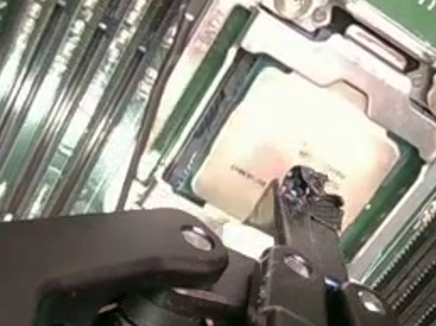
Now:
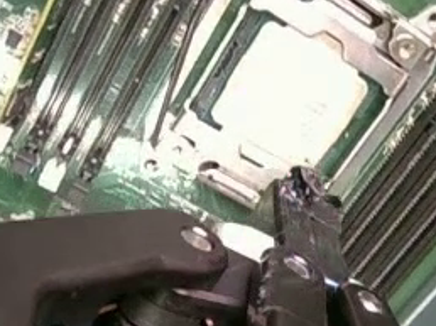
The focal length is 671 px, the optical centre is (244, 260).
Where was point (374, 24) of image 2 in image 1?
[408, 69]
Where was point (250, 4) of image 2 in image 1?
[243, 44]
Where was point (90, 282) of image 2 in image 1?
on the gripper
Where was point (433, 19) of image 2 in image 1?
out of view
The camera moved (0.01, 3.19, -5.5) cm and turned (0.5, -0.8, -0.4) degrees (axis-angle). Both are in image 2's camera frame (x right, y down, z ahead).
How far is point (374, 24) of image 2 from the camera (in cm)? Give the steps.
In image 1: (408, 69)
Lens distortion: small
With the camera's turn undone = (408, 69) rotated by (-0.5, 0.8, 0.4) degrees = (419, 76)
Disparity in y = 76 - 24 = 52 px
Pixels from centre = 76 - 260 = -184 px
Depth = (focal length * move down - pixels from centre * move ahead) / disparity = (671 * 3.19 - (-184) * (-5.5)) / 52 = (2140.49 - 1012) / 52 = 1128.49 / 52 = 21.7 cm
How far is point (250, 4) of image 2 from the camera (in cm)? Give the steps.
In image 1: (243, 44)
Lens distortion: small
With the camera's turn undone = (243, 44) rotated by (-0.5, 0.8, 0.4) degrees = (254, 50)
Disparity in y = 50 - 4 = 46 px
Pixels from centre = 50 - 260 = -210 px
Depth = (focal length * move down - pixels from centre * move ahead) / disparity = (671 * 3.19 - (-210) * (-5.5)) / 46 = (2140.49 - 1155) / 46 = 985.49 / 46 = 21.4 cm
